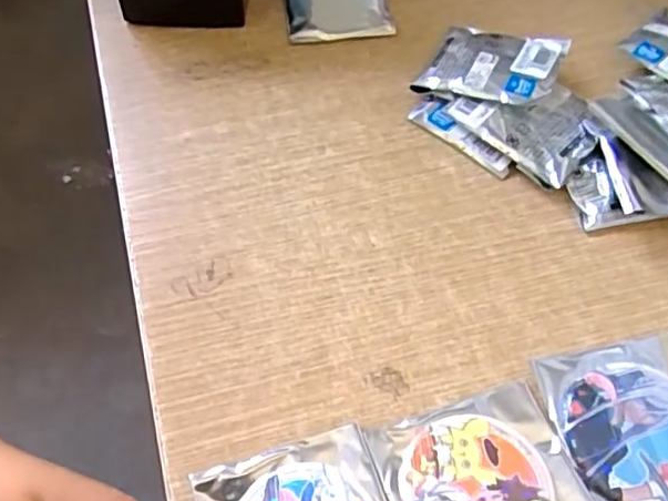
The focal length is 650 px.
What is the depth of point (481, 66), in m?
0.381
